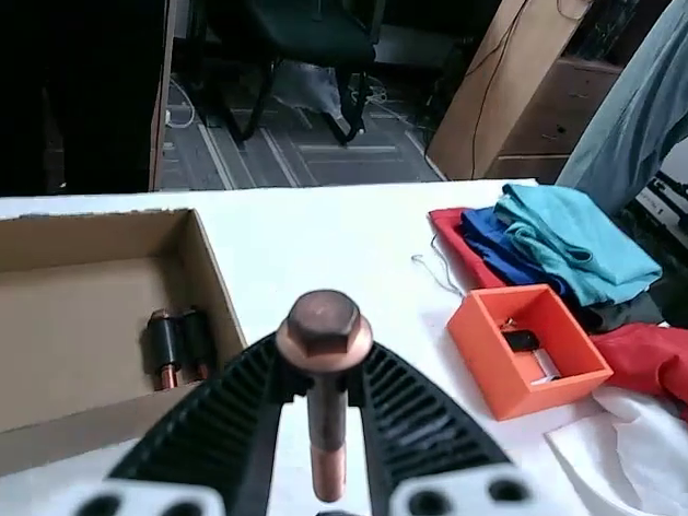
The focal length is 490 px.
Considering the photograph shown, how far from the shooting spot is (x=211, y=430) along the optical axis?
9.4 cm

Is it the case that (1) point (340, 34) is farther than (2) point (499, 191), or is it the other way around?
(1) point (340, 34)

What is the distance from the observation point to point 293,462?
1.112 feet

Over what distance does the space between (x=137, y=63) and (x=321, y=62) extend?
84.2cm

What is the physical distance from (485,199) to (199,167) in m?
1.117

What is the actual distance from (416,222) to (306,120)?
143.3 cm

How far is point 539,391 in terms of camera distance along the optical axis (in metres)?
0.391

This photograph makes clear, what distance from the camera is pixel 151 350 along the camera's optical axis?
355 mm

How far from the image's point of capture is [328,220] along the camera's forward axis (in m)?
0.523

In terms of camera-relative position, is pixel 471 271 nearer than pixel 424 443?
No

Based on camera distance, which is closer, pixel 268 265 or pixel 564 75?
pixel 268 265

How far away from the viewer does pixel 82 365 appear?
339 millimetres

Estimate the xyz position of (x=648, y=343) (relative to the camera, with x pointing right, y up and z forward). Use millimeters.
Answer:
(273, -77, 444)

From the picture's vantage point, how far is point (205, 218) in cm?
47.0

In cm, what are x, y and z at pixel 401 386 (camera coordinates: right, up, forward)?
(1.2, -2.7, 10.3)

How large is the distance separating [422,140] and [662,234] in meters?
1.096

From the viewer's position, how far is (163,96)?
1.136 metres
